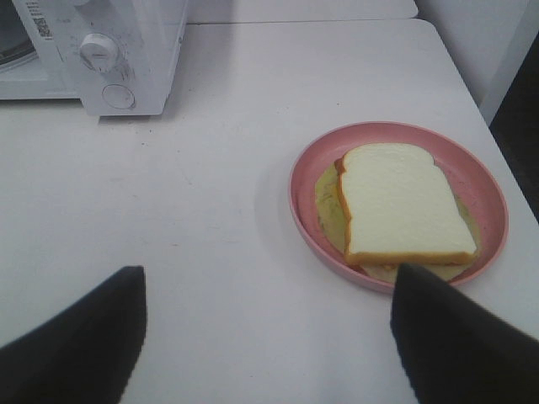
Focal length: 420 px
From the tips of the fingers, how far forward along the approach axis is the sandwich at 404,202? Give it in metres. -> 0.253 metres
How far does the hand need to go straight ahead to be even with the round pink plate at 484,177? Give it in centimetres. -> 30.5 centimetres
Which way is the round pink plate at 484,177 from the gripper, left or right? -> right
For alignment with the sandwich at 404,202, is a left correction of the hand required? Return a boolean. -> false
